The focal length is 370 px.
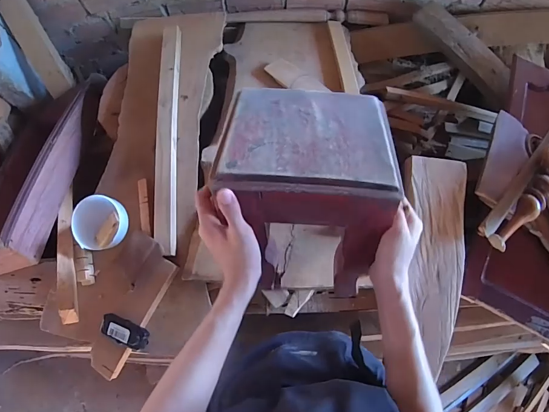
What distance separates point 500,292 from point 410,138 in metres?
0.521

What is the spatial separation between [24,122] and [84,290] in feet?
2.379

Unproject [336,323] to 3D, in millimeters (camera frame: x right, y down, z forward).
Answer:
(137, 249, 769)

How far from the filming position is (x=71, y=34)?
101.0cm

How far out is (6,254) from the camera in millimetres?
675

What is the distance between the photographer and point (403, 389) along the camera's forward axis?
16.91 inches

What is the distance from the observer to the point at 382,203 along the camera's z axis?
44.2 cm

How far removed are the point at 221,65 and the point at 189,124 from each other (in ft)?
0.789

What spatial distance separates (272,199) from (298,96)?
0.644 ft

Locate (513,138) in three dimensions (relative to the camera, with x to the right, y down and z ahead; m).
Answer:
(0.551, -0.183, 0.725)

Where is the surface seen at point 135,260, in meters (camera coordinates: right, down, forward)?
(-0.295, 0.109, 0.746)

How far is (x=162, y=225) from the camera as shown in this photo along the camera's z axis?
0.752 m

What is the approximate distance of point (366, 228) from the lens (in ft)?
1.549

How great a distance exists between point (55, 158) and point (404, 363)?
874 millimetres

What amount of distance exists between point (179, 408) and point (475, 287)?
630 millimetres

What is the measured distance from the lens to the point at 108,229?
2.402 ft

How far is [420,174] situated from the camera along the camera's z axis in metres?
0.738

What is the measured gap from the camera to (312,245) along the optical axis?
749 millimetres
